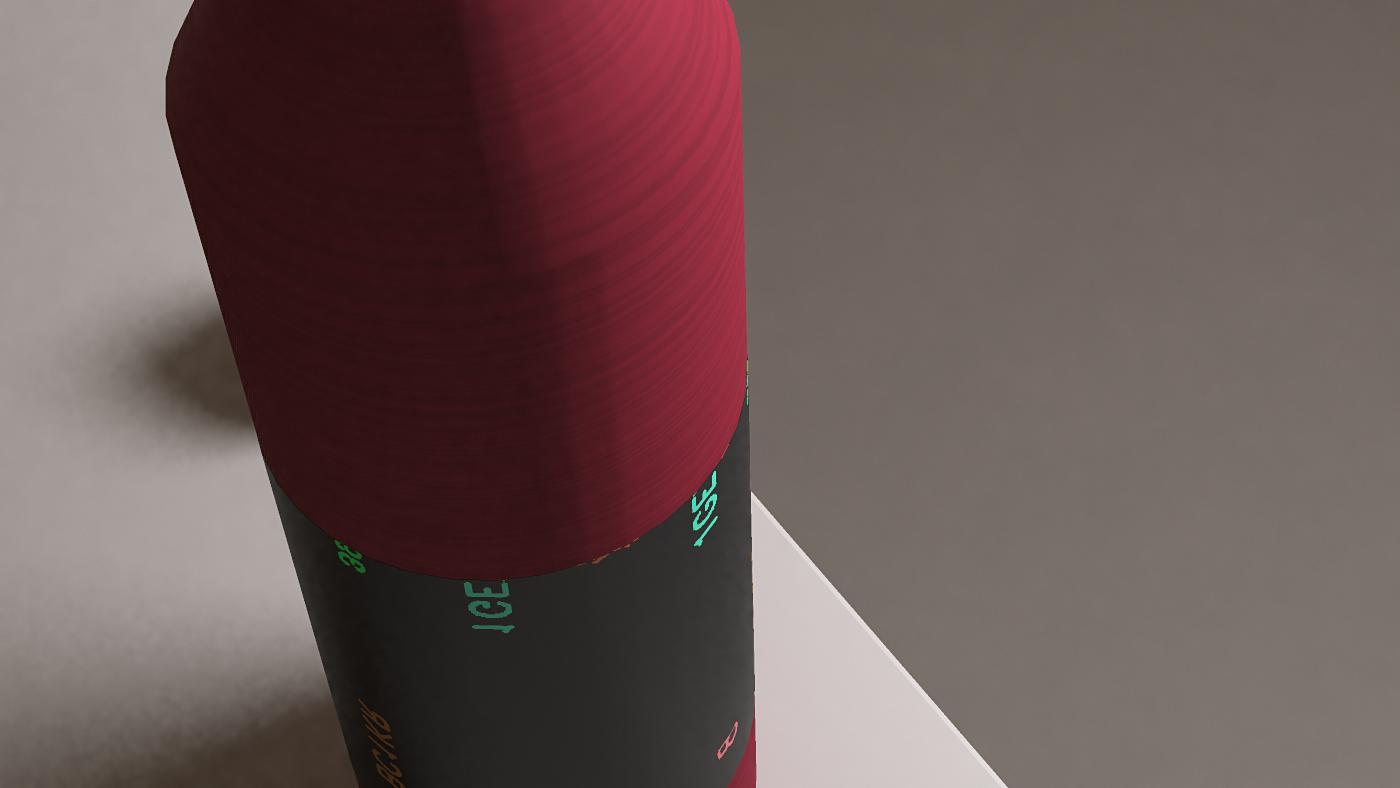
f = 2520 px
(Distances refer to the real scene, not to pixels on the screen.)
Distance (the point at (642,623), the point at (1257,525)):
1018 mm.
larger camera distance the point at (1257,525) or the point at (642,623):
The point at (1257,525).
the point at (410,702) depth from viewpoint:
463 mm.
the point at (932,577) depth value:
1398 mm.
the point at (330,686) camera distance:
500 mm.
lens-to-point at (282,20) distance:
350 mm.
